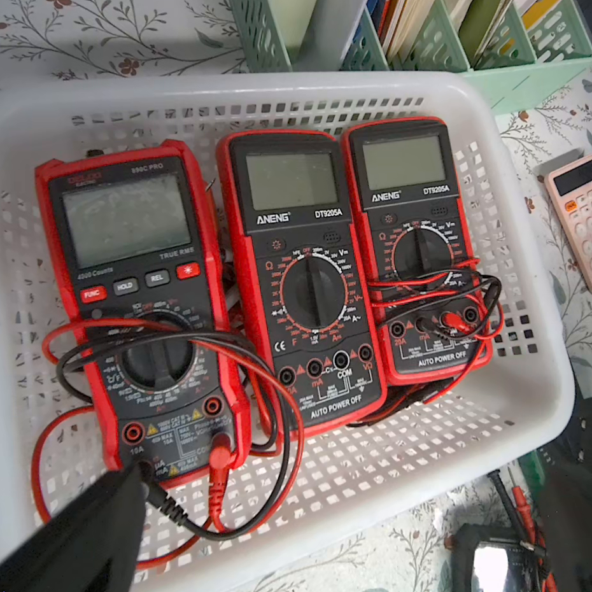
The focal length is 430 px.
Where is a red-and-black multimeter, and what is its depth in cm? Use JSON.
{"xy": [280, 169], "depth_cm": 28.2}
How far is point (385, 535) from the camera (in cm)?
34.2
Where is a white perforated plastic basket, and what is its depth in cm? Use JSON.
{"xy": [373, 472], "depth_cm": 27.0}
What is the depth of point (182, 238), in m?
0.232
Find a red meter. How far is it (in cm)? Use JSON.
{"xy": [411, 227], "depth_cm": 32.0}
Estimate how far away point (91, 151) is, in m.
0.274
